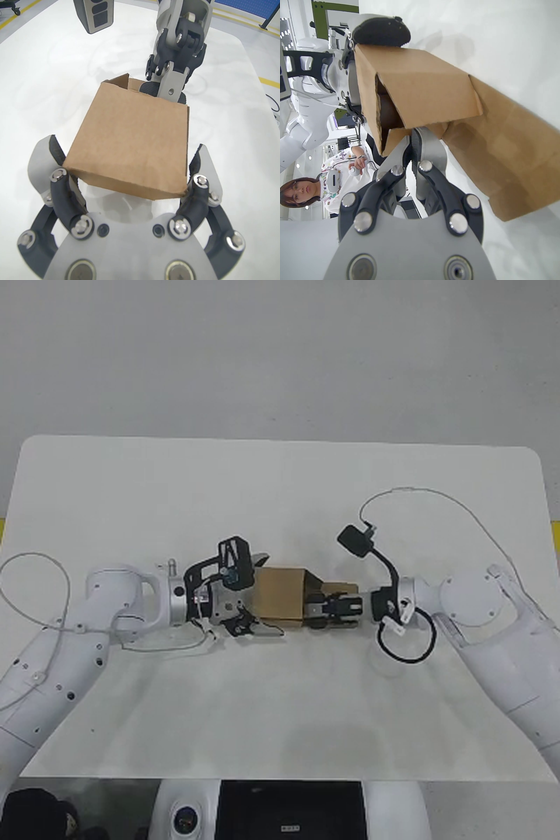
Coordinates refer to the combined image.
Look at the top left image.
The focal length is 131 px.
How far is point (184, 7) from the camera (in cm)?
11.4
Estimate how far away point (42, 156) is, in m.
0.08
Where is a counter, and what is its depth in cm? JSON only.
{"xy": [21, 88], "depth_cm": 19.9}
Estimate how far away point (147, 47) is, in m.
0.29
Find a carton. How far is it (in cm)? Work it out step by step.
Position in the image: (132, 145)
Edge pixels: (83, 119), (186, 168)
Size in pixels = √((186 - 83)² + (168 - 119)²) = 114 px
Real size ≈ 8.2 cm
Distance = focal length × real size / size in pixels = 131 × 8.2 / 114 = 9.4 cm
